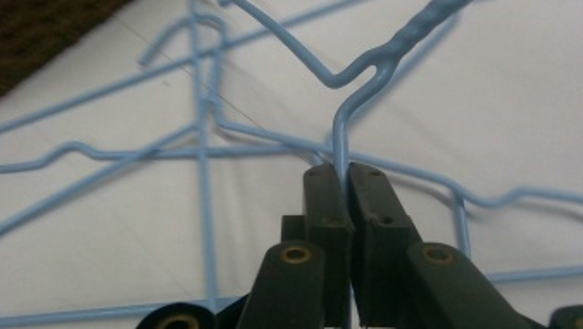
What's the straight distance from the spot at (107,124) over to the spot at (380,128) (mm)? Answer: Approximately 168 mm.
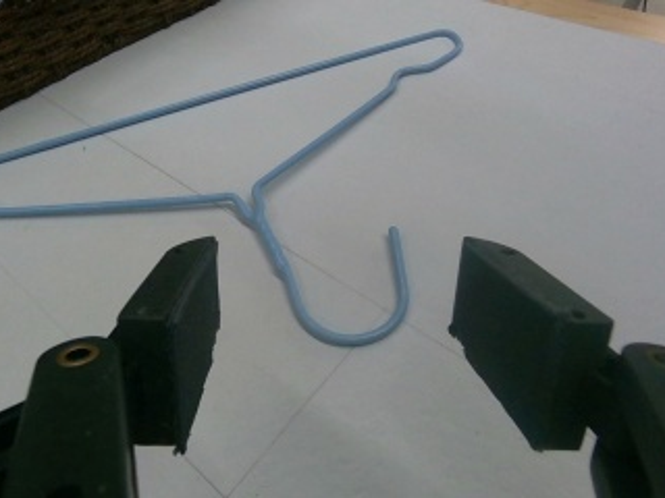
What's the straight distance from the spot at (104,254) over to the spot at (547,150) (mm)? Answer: Approximately 238 mm.
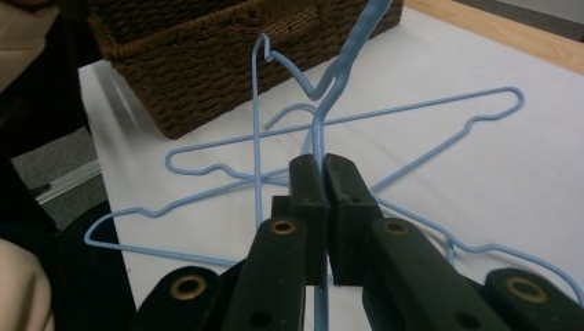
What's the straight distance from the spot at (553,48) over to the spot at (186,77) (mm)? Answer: Approximately 464 mm.
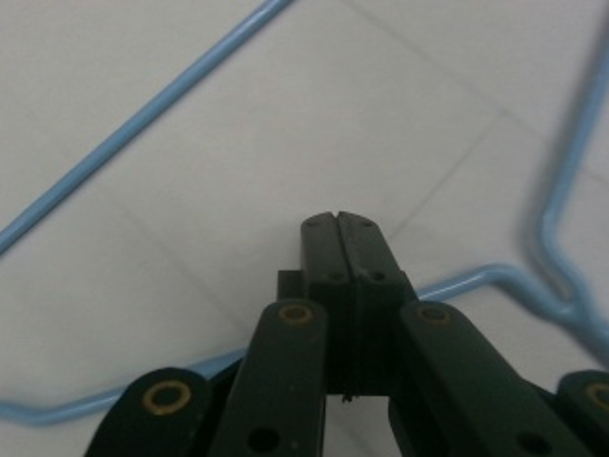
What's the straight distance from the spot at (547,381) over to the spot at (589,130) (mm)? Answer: Approximately 67 mm.
